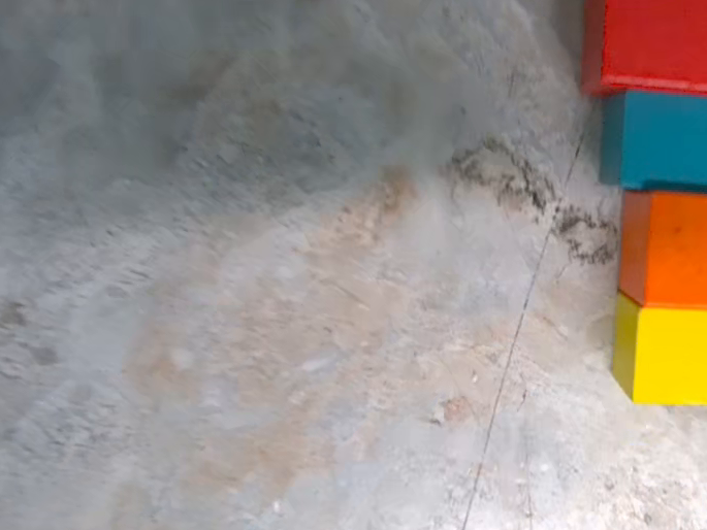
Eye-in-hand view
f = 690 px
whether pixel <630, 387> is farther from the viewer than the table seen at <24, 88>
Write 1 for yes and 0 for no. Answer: 0
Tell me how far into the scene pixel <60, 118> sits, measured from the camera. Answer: The depth is 21.4 cm.
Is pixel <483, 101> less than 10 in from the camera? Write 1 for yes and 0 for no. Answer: 1
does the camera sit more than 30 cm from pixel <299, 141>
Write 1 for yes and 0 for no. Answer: 0
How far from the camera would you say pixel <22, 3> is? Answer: 21.1 cm from the camera.
